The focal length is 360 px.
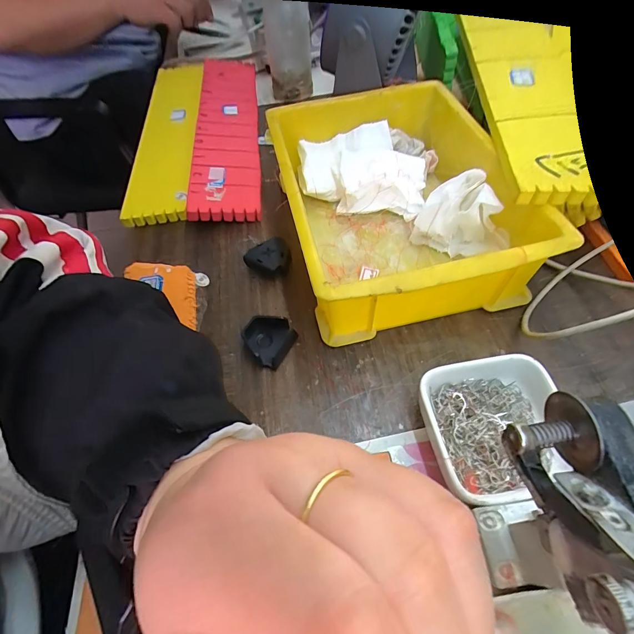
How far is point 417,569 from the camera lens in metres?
0.070

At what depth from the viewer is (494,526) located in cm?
18.4

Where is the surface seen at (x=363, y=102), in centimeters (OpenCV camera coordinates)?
(4.7, -21.2, 35.6)

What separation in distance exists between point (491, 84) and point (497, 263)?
20.8 cm

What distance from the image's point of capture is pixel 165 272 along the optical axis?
12.72 inches

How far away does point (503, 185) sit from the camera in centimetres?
27.7

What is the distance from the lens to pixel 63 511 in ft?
0.842

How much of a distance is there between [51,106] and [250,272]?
597mm

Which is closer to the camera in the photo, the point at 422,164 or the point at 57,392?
the point at 57,392

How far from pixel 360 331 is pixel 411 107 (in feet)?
0.811

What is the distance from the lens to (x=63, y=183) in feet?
2.707

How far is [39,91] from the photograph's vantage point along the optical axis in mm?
649

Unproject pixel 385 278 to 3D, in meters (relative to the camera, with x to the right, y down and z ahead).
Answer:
(0.043, -0.024, 0.226)

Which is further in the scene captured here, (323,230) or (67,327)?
(323,230)

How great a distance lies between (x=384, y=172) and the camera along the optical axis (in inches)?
13.10

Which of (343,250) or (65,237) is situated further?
(343,250)

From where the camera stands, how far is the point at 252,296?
318mm

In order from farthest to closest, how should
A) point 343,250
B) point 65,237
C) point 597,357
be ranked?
point 343,250 → point 597,357 → point 65,237

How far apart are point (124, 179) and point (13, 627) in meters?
0.786

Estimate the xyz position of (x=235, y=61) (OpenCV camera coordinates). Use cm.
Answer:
(-11.9, -37.0, 51.9)

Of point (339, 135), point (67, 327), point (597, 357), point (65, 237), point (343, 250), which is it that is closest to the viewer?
point (67, 327)

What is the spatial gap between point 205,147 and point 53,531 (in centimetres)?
39.3

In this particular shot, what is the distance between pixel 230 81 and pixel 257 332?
39.8 centimetres
